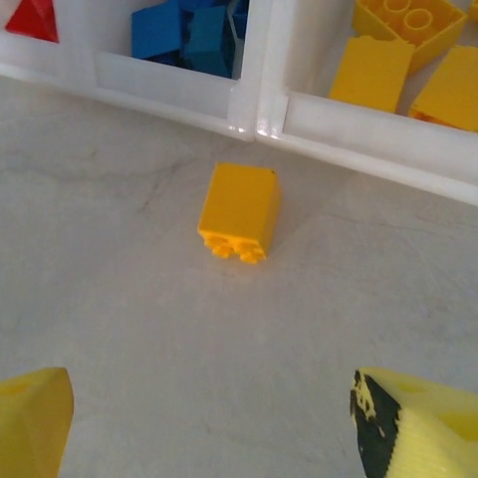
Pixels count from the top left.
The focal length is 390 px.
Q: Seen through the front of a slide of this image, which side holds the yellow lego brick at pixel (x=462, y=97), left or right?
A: right
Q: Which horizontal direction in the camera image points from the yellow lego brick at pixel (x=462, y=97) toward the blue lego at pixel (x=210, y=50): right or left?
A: left
